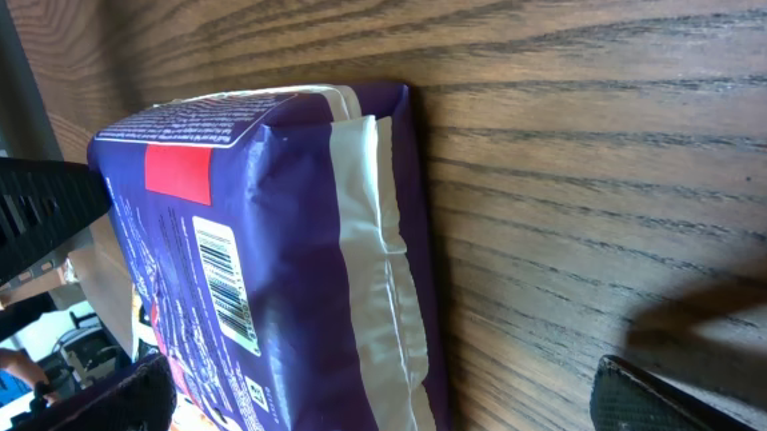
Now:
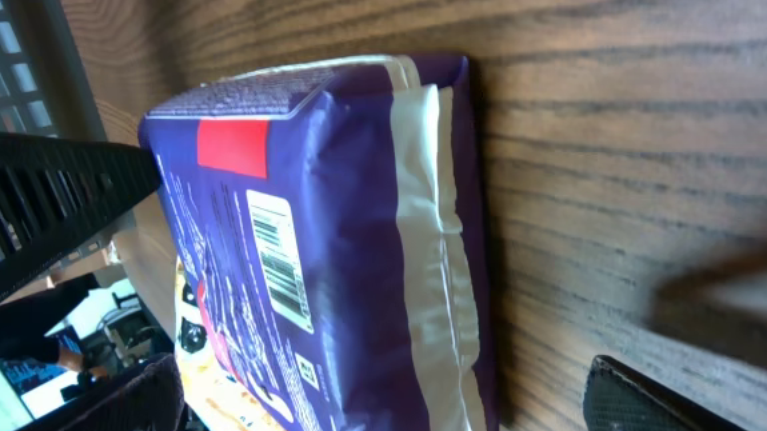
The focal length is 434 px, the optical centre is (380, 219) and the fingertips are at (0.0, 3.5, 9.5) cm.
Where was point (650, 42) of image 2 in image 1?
[567, 77]
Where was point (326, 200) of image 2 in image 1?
[268, 228]
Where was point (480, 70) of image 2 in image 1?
[422, 96]
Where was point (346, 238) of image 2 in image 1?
[289, 263]
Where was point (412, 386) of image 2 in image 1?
[362, 404]
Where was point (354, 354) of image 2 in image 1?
[301, 376]
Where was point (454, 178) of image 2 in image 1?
[396, 201]
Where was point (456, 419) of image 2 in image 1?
out of view
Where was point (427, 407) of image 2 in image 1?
[377, 424]
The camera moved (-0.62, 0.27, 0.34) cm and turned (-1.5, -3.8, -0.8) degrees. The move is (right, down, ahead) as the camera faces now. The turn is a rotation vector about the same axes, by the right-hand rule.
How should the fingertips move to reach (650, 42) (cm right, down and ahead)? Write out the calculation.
Match in image 1: (567, 77)
Lens distortion: small
With the camera's turn undone = (567, 77) rotated by (1.5, 3.8, 0.8) degrees = (606, 62)
Disparity in x = 606 - 650 = -44 px
Pixels from centre = 606 - 380 = 226 px
Depth = (focal length * move right - pixels from centre * move ahead) / disparity = (434 * (-0.62) - 226 * 0.34) / (-44) = (-269.08 - 76.84) / (-44) = -345.92 / (-44) = 7.9 cm
Right of the camera = (x - centre x) * depth / focal length = (650 - 380) * 7.9 / 434 = 4.9 cm
Down from the camera = (y - centre y) * depth / focal length = (42 - 219) * 7.9 / 434 = -3.2 cm
Offset = (right, down, depth) - fingertips = (4.9, -3.2, 7.9) - (0.0, 3.5, 9.5) = (4.9, -6.7, -1.6) cm
Would closing now pinch that exact spot? no
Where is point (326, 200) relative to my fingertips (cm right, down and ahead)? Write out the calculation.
Match in image 1: (268, 228)
Lens distortion: small
With the camera's turn undone = (268, 228) rotated by (1.5, 3.8, 0.8) degrees = (298, 215)
Disparity in x = 298 - 326 = -28 px
Pixels from centre = 298 - 380 = -82 px
Depth = (focal length * move right - pixels from centre * move ahead) / disparity = (434 * (-0.62) - (-82) * 0.34) / (-28) = (-269.08 - (-27.88)) / (-28) = -241.2 / (-28) = 8.6 cm
Right of the camera = (x - centre x) * depth / focal length = (326 - 380) * 8.6 / 434 = -1.1 cm
Down from the camera = (y - centre y) * depth / focal length = (200 - 219) * 8.6 / 434 = -0.4 cm
Offset = (right, down, depth) - fingertips = (-1.1, -0.4, 8.6) - (0.0, 3.5, 9.5) = (-1.1, -3.9, -0.9) cm
Would closing now pinch that exact spot? no
